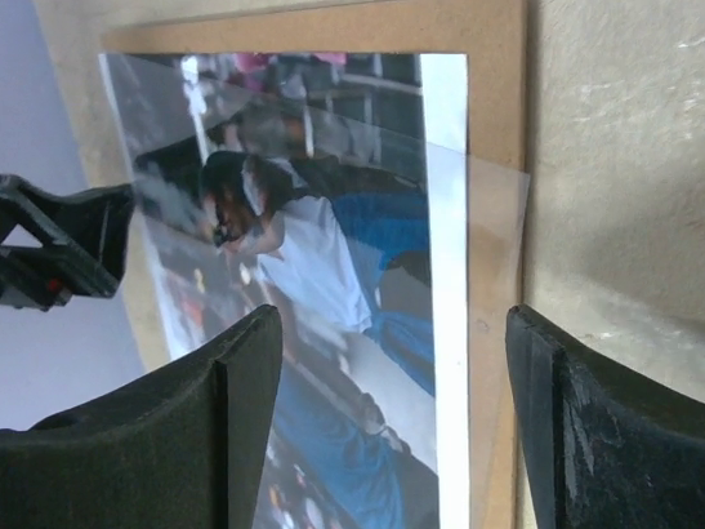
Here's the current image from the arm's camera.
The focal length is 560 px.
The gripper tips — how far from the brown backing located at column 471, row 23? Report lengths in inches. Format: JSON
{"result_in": 3.2}
